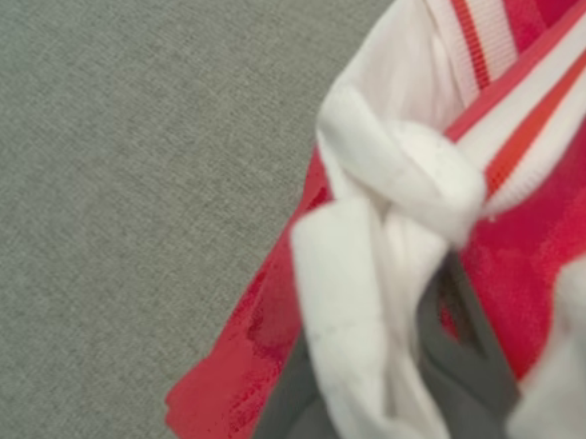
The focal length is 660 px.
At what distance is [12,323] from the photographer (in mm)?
219

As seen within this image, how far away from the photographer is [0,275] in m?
0.228

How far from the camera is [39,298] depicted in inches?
8.66

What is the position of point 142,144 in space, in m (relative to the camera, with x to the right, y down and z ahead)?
(-0.051, -0.026, 0.232)

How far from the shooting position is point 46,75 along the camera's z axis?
0.861 feet

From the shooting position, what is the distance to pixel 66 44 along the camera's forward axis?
26.7 centimetres

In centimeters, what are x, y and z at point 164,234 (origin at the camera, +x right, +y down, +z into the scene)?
(-4.0, 0.5, 21.4)

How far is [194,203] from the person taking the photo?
0.216m

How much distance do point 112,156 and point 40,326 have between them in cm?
6.0

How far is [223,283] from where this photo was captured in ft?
0.659

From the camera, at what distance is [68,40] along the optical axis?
268 millimetres

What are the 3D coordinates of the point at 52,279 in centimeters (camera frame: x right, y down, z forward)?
(-7.6, 1.9, 22.1)

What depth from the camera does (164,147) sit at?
22.8 centimetres
